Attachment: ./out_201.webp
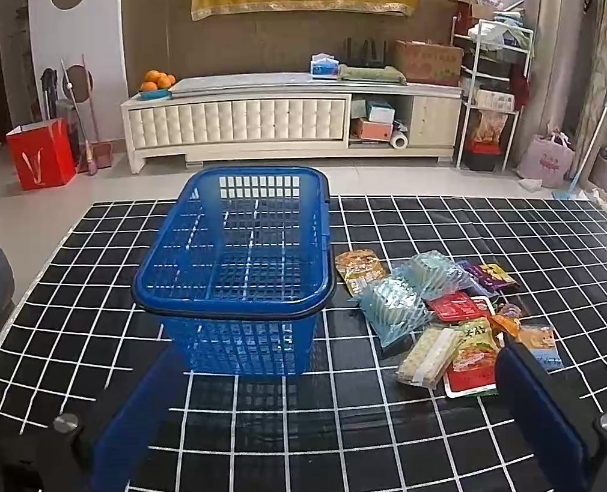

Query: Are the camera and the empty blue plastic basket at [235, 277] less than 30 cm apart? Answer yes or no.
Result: No
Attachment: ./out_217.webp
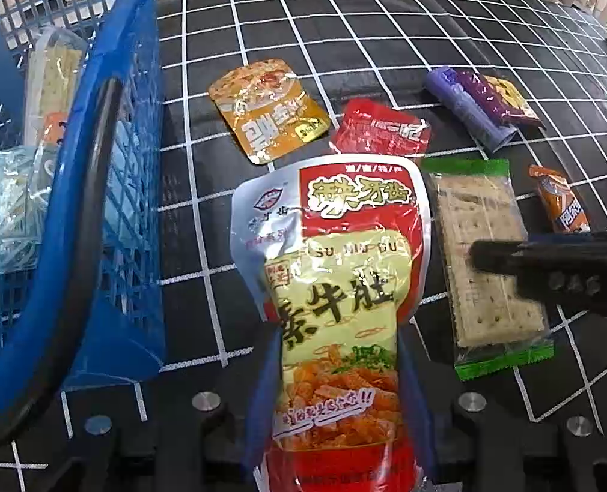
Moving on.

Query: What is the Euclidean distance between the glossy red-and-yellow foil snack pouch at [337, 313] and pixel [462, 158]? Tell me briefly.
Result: 18.3 cm or so.
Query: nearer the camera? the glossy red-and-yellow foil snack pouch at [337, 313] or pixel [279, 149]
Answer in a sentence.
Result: It's the glossy red-and-yellow foil snack pouch at [337, 313].
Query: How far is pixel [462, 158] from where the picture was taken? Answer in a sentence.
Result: I'd estimate 24.1 cm.
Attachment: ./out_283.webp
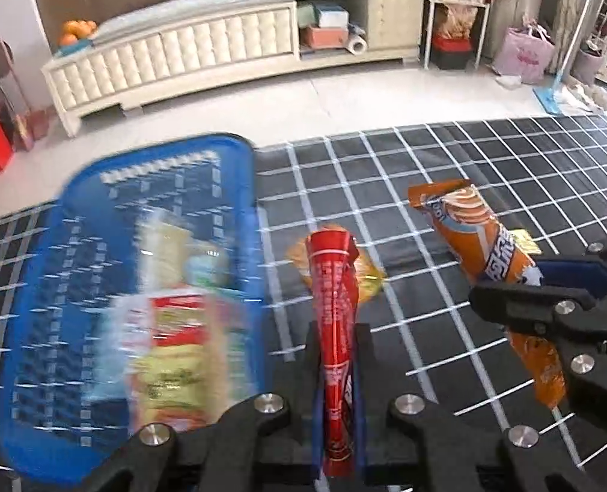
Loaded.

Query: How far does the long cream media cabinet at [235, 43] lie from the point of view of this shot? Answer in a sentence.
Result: I'd estimate 137.3 cm.
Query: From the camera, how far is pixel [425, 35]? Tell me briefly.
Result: Depth: 148.7 cm.
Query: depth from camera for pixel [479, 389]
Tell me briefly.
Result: Close to 26.7 cm.
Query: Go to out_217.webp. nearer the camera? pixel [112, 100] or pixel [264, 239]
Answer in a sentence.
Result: Pixel [112, 100] is nearer the lens.
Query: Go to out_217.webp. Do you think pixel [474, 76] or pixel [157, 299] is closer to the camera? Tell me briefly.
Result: Looks like pixel [157, 299].
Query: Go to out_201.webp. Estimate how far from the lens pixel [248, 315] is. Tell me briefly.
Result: Somewhere near 28.7 cm.
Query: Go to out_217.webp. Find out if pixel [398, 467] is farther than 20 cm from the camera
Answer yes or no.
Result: No
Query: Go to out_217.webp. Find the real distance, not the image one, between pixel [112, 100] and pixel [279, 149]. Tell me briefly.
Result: roughly 15.7 cm
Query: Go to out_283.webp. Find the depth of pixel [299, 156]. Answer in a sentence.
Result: Pixel [299, 156] sits about 47.7 cm away.
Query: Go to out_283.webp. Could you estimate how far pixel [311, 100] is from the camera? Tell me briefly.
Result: Estimated at 141.7 cm.
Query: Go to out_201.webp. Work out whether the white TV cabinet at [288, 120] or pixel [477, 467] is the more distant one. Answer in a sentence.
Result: That would be the white TV cabinet at [288, 120].
